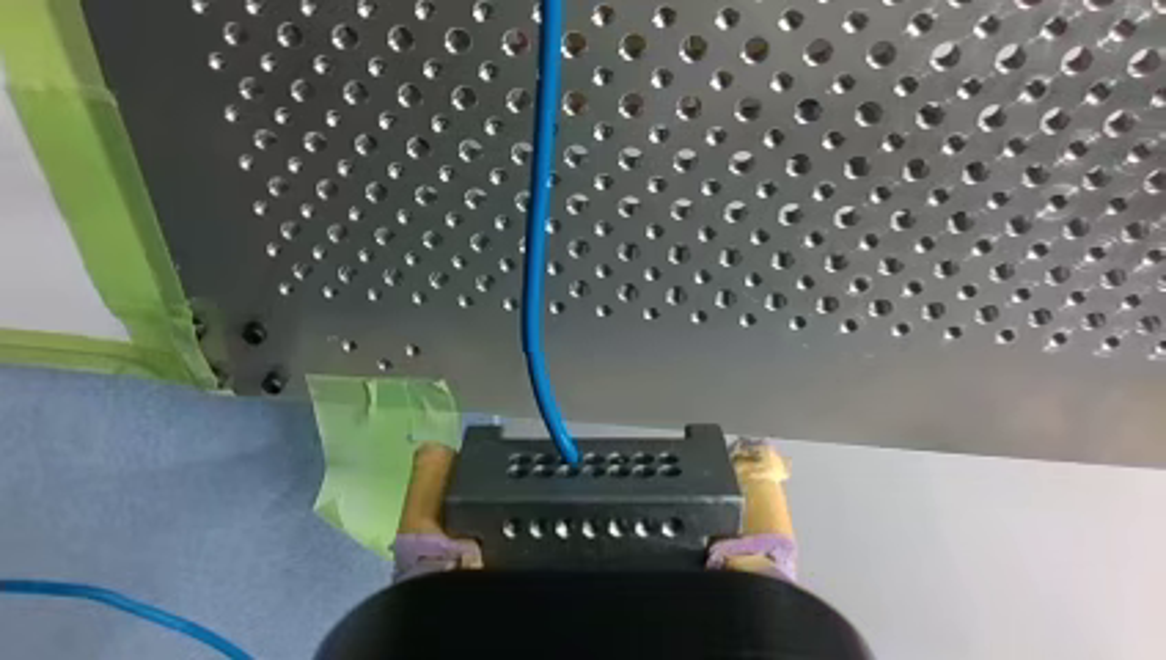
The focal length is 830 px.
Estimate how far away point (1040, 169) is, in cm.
28.7
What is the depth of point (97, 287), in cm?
37.9
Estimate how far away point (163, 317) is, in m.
0.383
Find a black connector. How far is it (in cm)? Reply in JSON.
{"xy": [584, 488], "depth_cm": 11.1}
